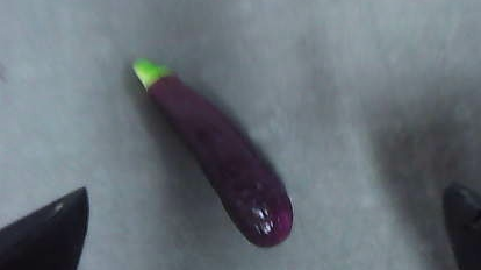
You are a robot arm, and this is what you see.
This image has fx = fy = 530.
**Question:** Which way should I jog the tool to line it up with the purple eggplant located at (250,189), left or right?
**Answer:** Left, judging by the image.

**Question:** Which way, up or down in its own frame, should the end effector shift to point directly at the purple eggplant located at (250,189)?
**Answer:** Move down.

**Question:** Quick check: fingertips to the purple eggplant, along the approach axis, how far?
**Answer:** The purple eggplant: 20.0cm.

